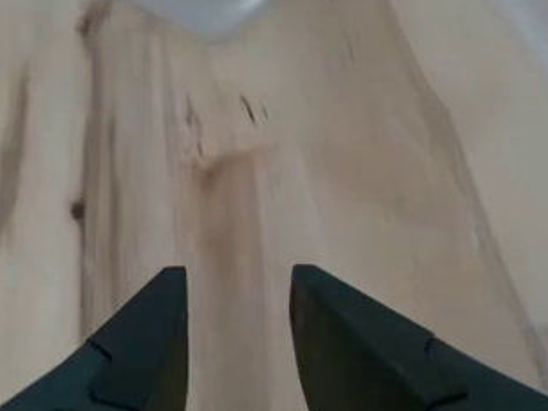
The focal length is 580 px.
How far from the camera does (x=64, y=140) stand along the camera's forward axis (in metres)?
0.218

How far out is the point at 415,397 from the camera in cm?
6.4

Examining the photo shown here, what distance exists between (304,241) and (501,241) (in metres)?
0.057

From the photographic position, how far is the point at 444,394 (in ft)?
0.211

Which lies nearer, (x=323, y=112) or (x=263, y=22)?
(x=323, y=112)

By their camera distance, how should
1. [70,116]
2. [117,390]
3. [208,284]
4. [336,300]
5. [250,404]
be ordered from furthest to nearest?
[70,116], [208,284], [250,404], [336,300], [117,390]

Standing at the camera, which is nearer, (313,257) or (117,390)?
(117,390)

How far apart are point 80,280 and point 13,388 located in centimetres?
3.9

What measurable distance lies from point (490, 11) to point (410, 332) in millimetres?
201

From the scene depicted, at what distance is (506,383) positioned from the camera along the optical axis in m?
0.069

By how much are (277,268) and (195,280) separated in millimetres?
26

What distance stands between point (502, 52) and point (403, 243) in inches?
3.73

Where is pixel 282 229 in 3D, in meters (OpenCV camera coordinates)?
(0.002, 0.008, 0.189)

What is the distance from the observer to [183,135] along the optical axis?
8.46 inches

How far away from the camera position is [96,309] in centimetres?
17.5

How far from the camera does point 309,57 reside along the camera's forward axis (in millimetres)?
236

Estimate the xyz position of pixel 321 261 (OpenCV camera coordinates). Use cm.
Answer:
(1.4, 1.7, 18.2)

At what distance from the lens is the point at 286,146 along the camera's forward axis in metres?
0.209

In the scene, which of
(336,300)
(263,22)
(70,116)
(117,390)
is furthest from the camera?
(263,22)

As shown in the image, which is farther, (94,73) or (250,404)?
(94,73)

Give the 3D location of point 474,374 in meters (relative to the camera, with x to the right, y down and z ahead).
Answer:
(0.022, 0.019, 0.070)

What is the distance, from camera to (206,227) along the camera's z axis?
19.1cm

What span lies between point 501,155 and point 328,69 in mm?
70
